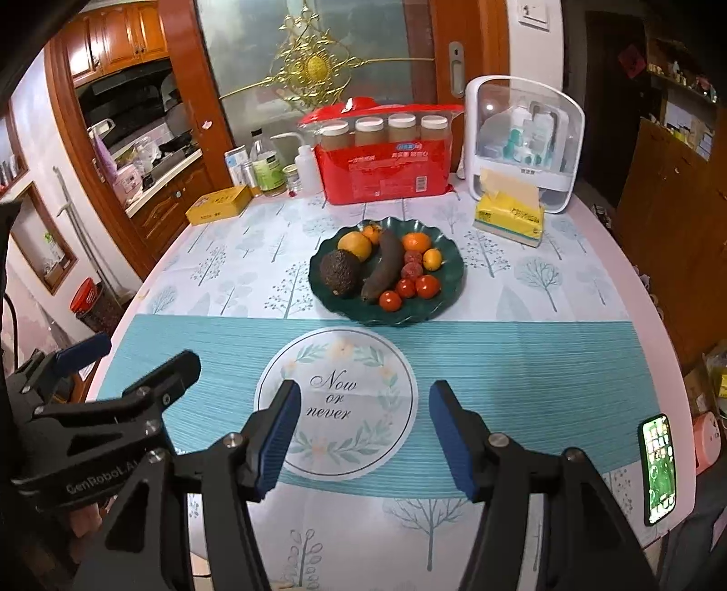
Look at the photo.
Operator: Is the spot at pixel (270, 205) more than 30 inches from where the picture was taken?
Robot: no
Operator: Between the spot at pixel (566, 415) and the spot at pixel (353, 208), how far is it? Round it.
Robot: 56 centimetres
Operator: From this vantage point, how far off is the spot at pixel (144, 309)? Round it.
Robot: 48 centimetres
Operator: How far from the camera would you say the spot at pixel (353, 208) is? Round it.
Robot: 59 centimetres
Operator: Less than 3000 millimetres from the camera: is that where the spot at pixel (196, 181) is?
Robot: yes
